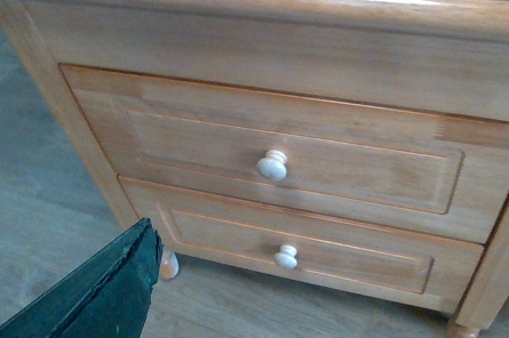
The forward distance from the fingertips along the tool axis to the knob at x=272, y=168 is 23 cm.
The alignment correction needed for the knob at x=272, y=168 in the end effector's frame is 3 cm left and 14 cm down.
